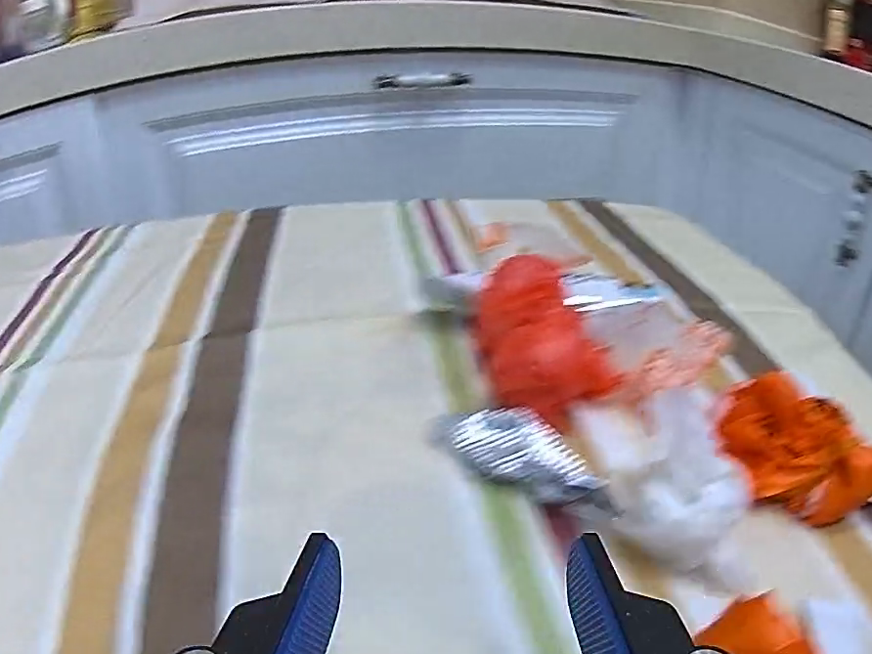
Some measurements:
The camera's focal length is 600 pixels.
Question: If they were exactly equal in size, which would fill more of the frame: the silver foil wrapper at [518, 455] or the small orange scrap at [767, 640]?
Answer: the small orange scrap

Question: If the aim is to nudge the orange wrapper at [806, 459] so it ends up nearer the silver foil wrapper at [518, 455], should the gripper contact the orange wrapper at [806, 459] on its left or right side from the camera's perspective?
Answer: right

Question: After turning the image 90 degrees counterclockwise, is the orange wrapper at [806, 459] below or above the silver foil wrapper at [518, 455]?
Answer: above

